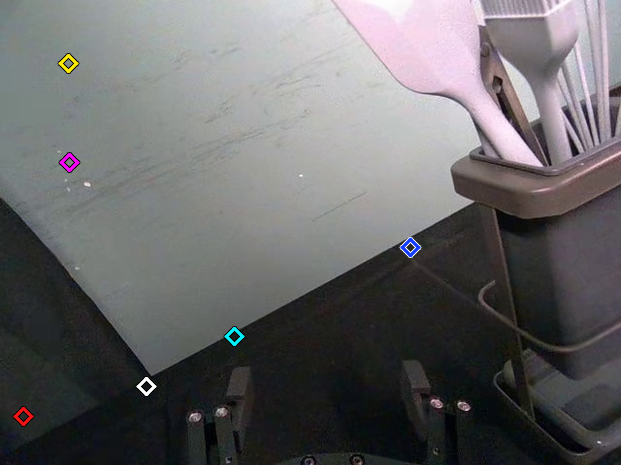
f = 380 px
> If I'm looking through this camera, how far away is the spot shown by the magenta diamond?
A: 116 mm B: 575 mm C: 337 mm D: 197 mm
B
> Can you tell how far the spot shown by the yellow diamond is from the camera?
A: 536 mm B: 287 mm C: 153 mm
A
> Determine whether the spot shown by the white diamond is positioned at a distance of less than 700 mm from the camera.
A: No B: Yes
B
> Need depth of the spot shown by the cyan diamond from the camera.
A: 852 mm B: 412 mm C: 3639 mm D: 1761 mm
B
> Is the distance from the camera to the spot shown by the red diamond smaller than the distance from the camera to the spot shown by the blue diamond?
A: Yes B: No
B
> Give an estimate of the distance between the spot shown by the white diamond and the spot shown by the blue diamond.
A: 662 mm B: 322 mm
B
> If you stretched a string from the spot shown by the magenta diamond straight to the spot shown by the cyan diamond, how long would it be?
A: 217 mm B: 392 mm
B
